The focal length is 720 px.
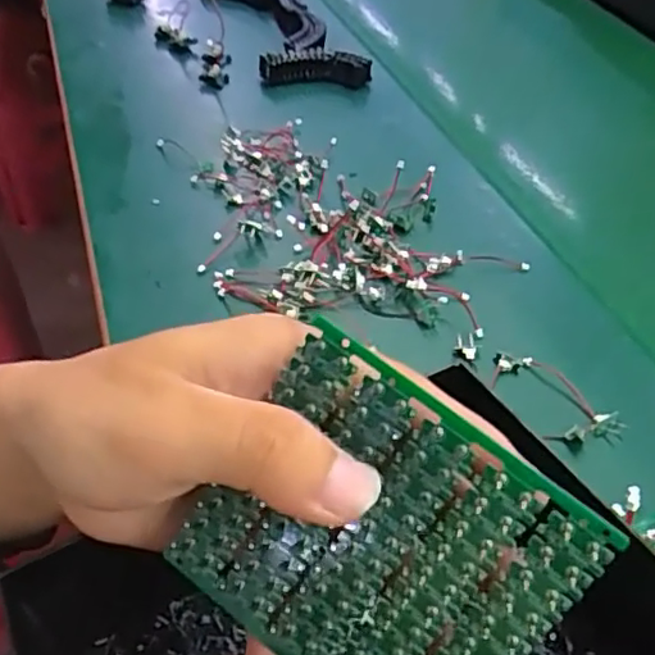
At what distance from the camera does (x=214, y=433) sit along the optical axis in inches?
6.41

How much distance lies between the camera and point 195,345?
0.613ft

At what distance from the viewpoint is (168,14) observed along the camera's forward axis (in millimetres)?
768

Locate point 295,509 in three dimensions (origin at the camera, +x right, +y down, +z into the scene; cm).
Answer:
(-0.7, 4.3, 16.6)

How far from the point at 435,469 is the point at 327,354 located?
0.127ft

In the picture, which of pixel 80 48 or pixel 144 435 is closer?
pixel 144 435

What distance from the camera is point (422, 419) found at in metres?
0.18

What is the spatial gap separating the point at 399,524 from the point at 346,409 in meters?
0.03

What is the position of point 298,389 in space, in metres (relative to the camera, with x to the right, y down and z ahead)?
(-0.008, 0.016, 0.184)

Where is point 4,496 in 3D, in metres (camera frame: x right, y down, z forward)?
(-0.104, 0.055, 0.225)

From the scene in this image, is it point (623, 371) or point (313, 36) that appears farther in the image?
point (313, 36)

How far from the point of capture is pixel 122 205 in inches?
20.22

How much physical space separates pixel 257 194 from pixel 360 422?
37.5 cm

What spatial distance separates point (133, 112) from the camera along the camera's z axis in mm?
617

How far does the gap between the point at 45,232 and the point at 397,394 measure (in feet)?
5.66

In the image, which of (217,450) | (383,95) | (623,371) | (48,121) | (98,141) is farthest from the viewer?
(48,121)

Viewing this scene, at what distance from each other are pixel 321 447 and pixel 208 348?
4.2 cm

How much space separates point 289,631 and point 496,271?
350 millimetres

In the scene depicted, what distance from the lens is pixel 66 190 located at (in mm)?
1645

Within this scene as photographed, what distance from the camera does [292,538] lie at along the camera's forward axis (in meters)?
0.19

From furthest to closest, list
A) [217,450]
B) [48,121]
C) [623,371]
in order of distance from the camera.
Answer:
[48,121] > [623,371] > [217,450]

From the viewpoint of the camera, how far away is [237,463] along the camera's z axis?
0.16m

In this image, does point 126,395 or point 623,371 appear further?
point 623,371
